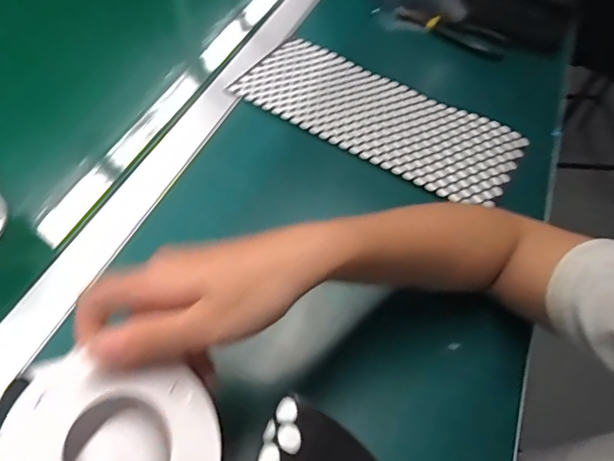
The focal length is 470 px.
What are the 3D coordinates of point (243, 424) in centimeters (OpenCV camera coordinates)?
(-4.9, 14.7, 35.6)

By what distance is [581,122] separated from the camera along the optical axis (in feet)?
4.381

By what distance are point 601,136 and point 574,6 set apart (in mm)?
872

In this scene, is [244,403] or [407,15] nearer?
[244,403]

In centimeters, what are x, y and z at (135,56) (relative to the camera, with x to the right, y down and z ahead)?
(-48.7, -49.5, 133.4)

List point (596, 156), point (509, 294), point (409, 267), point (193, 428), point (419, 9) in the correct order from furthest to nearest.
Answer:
point (596, 156), point (419, 9), point (509, 294), point (409, 267), point (193, 428)

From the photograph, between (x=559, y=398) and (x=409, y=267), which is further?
(x=559, y=398)

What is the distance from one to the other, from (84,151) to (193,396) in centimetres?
151.0

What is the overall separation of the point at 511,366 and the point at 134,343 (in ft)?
0.939

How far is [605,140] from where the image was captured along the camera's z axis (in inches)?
53.92

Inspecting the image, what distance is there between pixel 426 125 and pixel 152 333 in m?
0.404

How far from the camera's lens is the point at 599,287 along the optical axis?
11.12 inches

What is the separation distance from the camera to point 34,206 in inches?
59.56

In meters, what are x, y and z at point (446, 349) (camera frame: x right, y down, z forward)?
(0.112, 0.096, 0.377)

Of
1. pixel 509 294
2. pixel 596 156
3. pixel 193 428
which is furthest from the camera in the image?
pixel 596 156

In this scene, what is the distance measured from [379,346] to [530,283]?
127 mm

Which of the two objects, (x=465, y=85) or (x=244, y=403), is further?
(x=465, y=85)

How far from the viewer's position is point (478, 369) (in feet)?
1.210

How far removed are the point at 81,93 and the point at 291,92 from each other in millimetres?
1109

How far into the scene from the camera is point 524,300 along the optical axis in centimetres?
34.3

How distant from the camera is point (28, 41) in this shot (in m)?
1.260

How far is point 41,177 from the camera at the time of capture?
1.510 meters

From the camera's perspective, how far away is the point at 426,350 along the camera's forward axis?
382 millimetres
